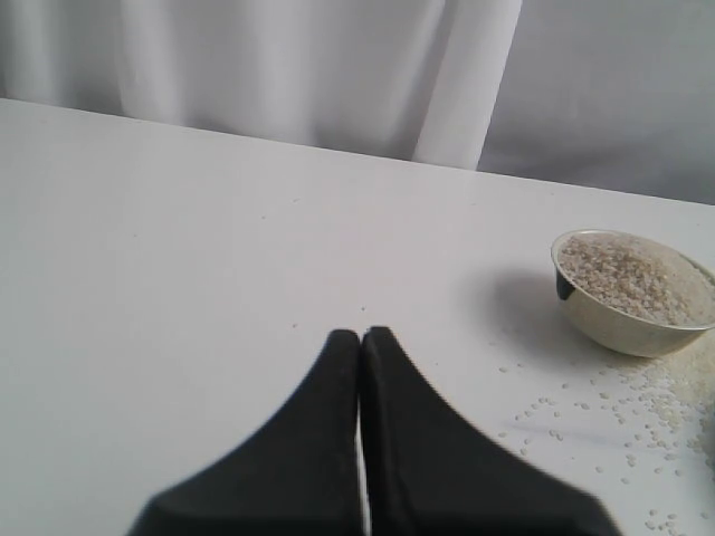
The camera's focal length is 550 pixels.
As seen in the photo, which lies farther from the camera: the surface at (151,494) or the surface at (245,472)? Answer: The surface at (151,494) lies farther out.
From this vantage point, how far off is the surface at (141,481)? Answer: Roughly 286 millimetres from the viewpoint.
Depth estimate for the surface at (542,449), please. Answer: I'd say 328 millimetres.
